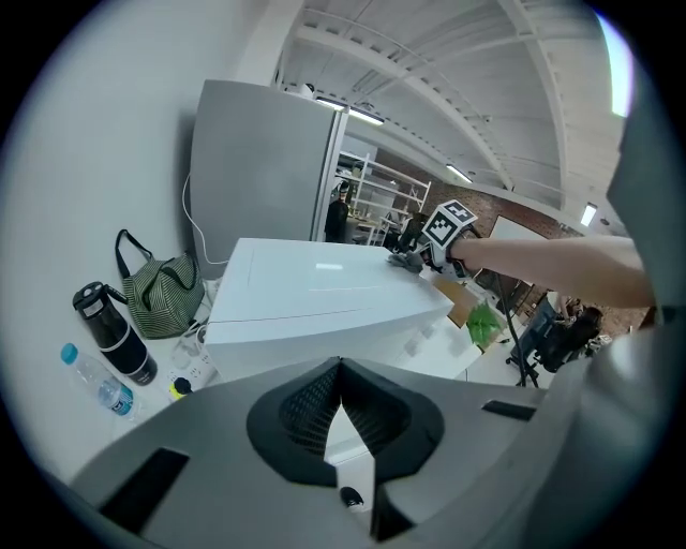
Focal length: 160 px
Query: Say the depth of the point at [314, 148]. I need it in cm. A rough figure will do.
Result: About 56 cm.
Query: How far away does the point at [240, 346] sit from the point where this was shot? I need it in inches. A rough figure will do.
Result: The camera is 6 in from the point at [240, 346].
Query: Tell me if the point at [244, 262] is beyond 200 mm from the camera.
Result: Yes
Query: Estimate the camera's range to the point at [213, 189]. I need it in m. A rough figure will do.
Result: Depth: 0.45 m.
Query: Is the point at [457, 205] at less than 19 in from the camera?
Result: Yes
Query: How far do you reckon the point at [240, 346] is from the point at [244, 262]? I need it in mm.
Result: ~163 mm
